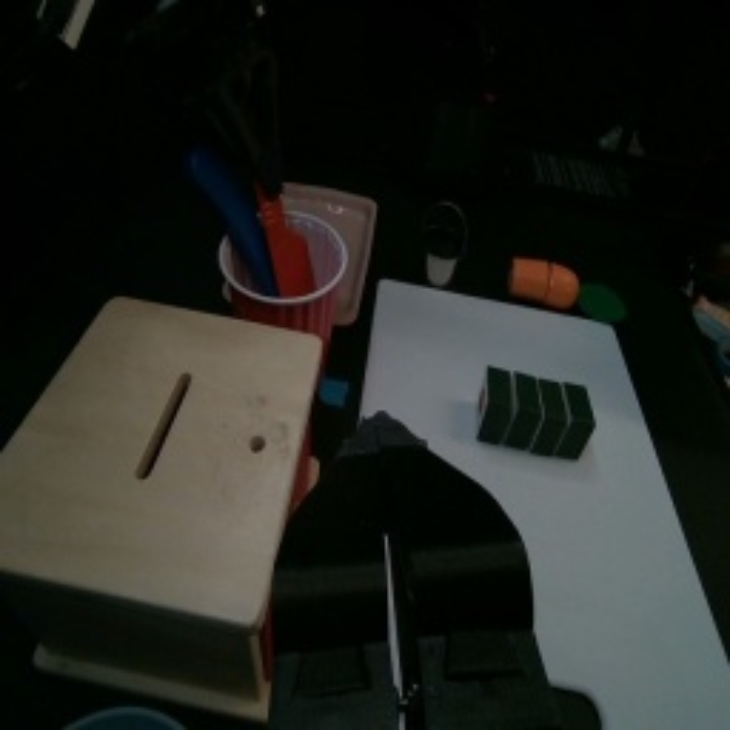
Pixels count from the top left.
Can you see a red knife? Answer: yep
